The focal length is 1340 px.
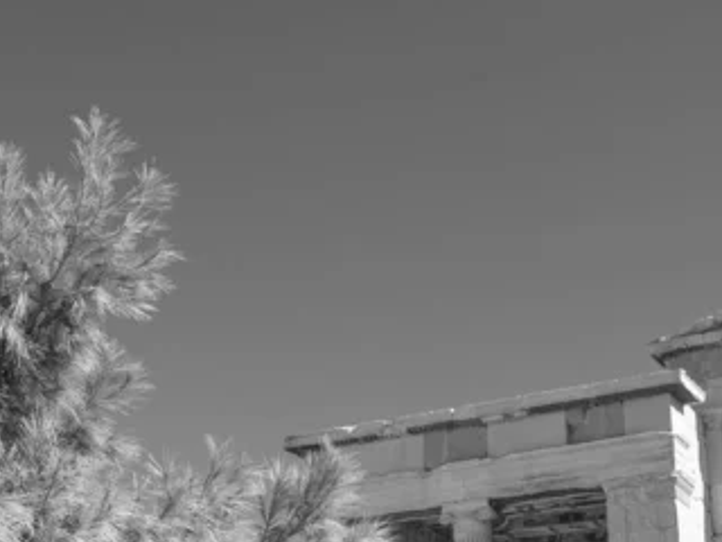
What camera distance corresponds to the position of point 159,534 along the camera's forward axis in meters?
7.45

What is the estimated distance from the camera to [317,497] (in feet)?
30.2

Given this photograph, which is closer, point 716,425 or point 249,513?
point 249,513

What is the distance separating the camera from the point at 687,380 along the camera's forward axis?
780 inches

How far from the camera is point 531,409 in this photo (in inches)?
811

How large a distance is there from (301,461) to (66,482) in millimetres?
2734

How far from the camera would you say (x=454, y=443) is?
2126 centimetres

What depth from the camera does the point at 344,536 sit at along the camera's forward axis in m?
9.23

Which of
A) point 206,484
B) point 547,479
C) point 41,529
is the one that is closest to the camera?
point 41,529

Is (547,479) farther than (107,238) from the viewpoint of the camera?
Yes

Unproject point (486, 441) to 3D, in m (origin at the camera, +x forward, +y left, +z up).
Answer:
(20.99, -1.98, -2.69)

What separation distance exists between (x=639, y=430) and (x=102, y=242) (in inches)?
530

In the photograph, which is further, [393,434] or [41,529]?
[393,434]

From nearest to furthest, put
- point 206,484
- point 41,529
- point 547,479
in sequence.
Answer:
point 41,529 < point 206,484 < point 547,479

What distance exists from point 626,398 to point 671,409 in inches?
27.7

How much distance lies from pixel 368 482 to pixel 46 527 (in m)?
15.2

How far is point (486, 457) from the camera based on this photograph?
2082 centimetres

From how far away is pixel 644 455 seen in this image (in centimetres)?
1924

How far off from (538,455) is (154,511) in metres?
13.1

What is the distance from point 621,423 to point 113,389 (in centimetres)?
1311

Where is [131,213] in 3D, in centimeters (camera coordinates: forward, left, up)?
(773, 131, 33)

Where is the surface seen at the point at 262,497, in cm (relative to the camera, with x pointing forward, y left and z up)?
(913, 67, -155)

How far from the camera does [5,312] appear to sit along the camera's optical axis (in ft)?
23.6
